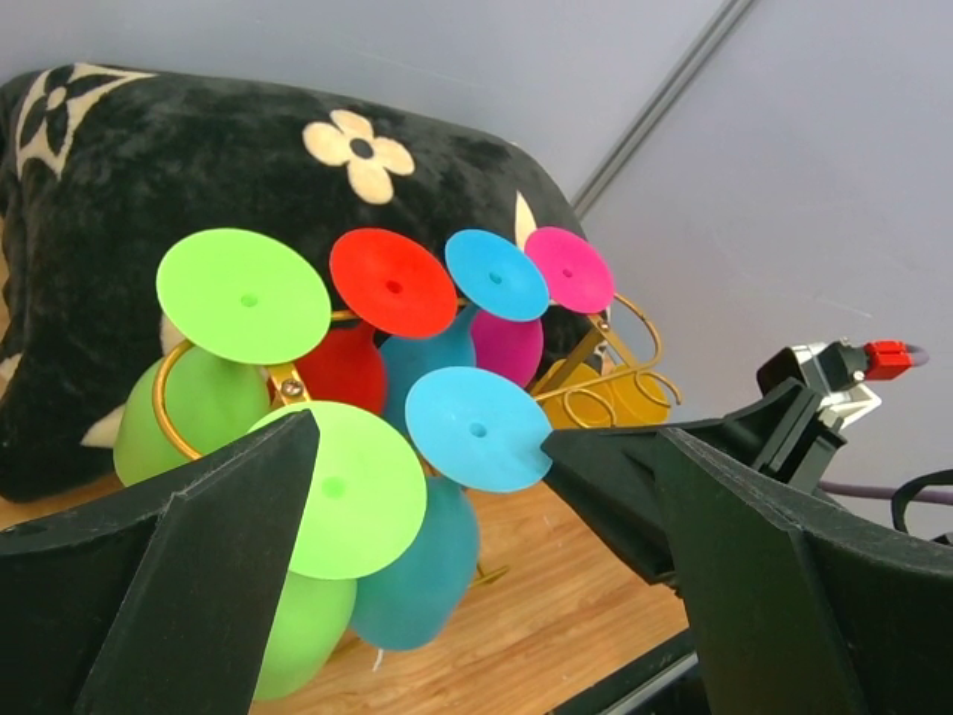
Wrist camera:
> Estimate the camera's range to the blue disc at (495,274). In cm, please. Number only.
37.1
> The blue disc at (495,274), left or right of the fingertips, and how much? In cm, please.
right 0.2
